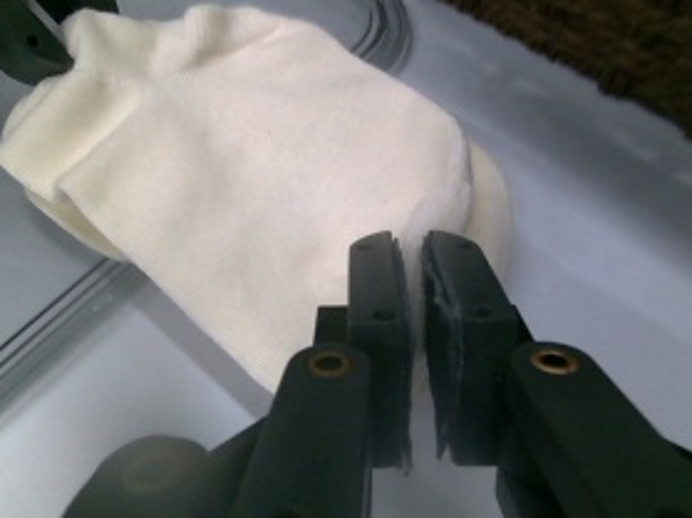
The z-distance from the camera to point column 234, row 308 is 10.7 centimetres.
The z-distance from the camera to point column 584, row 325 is 12.8 centimetres.
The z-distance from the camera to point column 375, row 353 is 7.0 centimetres.
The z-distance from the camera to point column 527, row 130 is 15.4 centimetres.
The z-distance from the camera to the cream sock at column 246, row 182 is 11.7 centimetres.
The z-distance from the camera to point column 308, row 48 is 14.0 centimetres.
